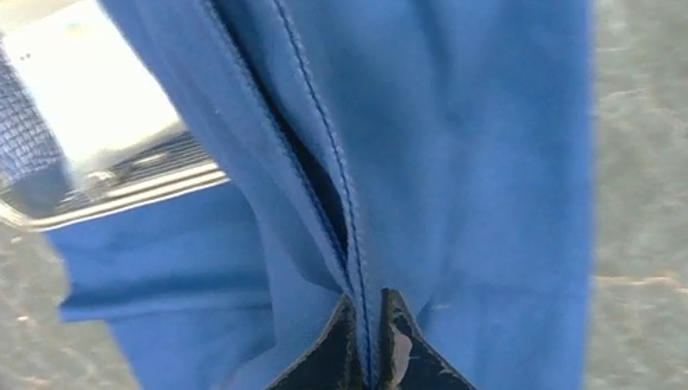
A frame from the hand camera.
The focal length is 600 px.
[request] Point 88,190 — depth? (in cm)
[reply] 30.9
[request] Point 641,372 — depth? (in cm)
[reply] 37.3
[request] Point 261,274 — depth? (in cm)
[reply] 36.7
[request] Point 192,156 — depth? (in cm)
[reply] 29.2
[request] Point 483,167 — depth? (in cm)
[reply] 30.5
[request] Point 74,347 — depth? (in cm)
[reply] 48.0
